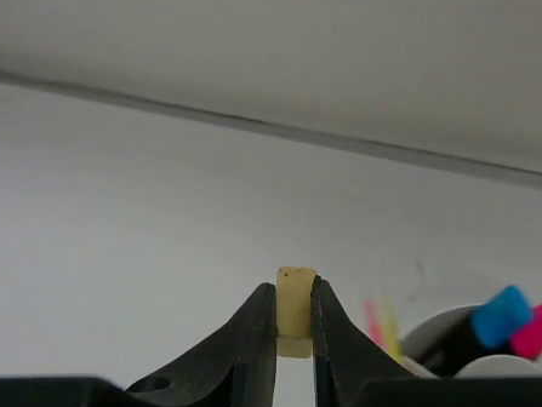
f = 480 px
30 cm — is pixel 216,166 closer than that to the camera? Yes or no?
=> No
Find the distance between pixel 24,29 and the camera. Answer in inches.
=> Around 26.9 in.
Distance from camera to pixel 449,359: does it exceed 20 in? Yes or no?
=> No
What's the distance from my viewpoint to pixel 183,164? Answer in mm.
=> I'd estimate 567 mm.
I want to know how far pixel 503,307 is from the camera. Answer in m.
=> I'd say 0.267 m.
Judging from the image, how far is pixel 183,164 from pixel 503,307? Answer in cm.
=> Close to 39.6 cm.
